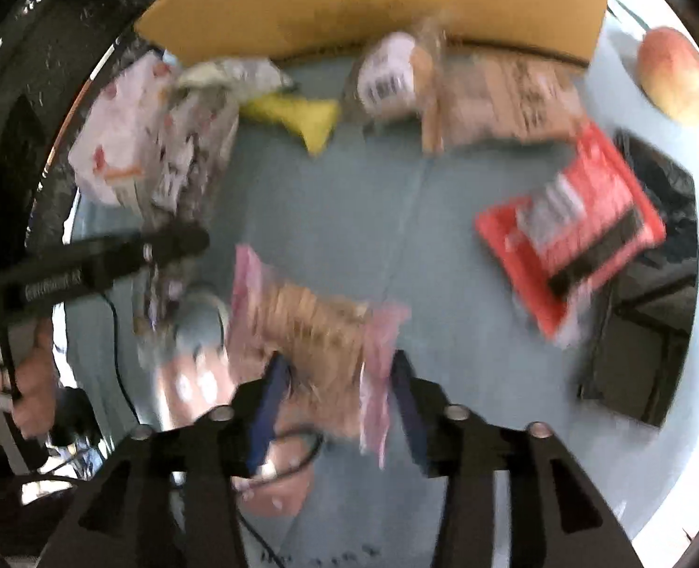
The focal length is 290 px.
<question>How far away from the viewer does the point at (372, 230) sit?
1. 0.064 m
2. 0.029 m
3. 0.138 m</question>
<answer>3.</answer>
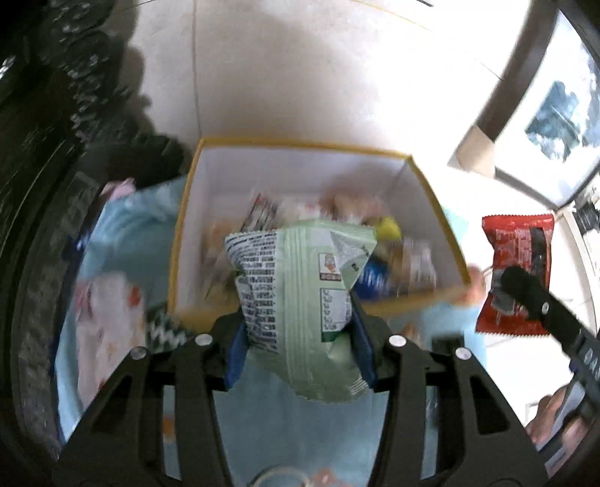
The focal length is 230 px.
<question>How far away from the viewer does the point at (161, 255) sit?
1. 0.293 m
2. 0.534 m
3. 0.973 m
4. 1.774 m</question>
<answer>1.</answer>
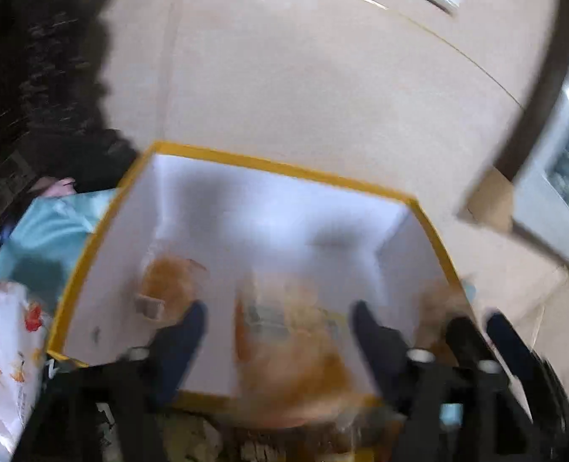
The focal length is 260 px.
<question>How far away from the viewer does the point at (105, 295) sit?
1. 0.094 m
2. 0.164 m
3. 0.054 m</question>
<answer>2.</answer>
